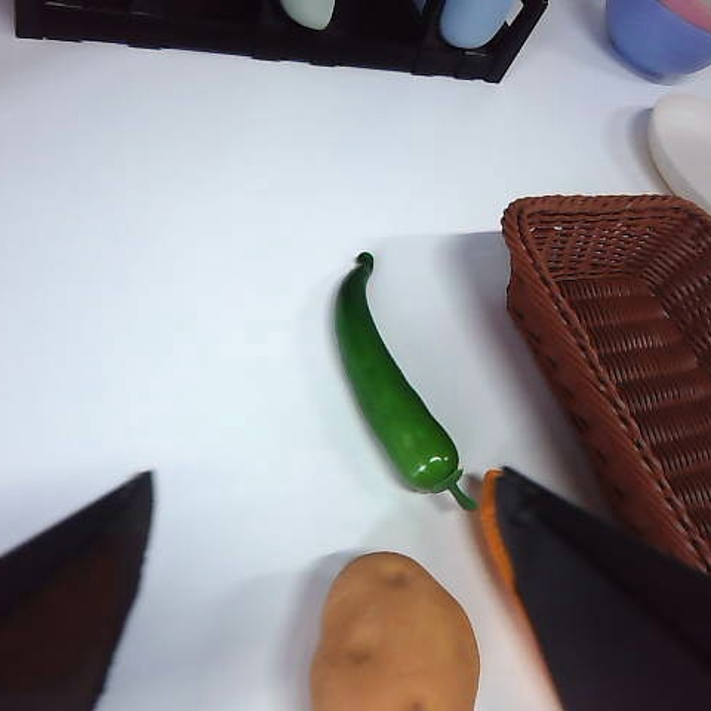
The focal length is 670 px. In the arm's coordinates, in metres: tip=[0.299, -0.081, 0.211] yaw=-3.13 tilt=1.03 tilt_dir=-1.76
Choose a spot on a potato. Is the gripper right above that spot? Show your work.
Potato: at (396, 651)
Going straight down, the gripper lands at: (183, 685)
Gap right in the picture ≈ 0.066 m
Gap up in the picture ≈ 0.002 m
Picture right, in the arm's axes = (cos(yaw), sin(yaw)) = (cos(-3.13), sin(-3.13)) = (-1.000, -0.012)
Picture up, in the arm's axes = (-sin(yaw), cos(yaw)) = (0.012, -1.000)
Move = gap right · picture right + gap up · picture up = 0.066 · (-1.000, -0.012) + 0.002 · (0.012, -1.000) = (-0.066, -0.003) m
Target = tip + move = (0.299, -0.081) + (-0.066, -0.003) = (0.233, -0.084) m
Distance to move = √((-0.066)² + (-0.003)²) = 0.066 m
Lined up (within 0.02 m)? 0.066 ≥ 0.02, so no
